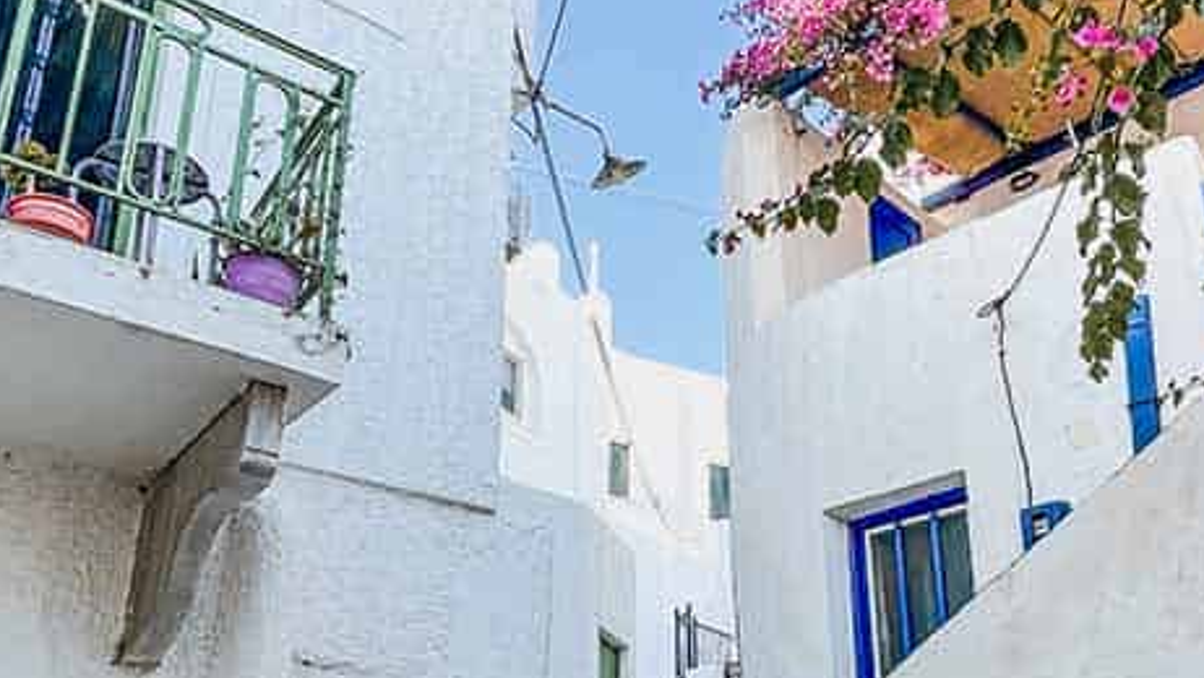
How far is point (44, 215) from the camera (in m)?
3.168
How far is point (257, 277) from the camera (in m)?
3.535
